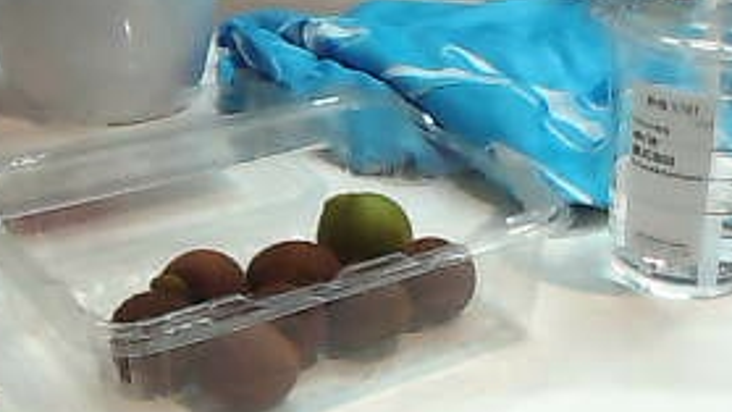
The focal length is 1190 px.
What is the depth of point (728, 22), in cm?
40.7
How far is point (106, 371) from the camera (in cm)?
32.4
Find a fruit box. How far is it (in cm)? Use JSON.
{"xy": [82, 221], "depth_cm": 48.3}
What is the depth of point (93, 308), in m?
0.427
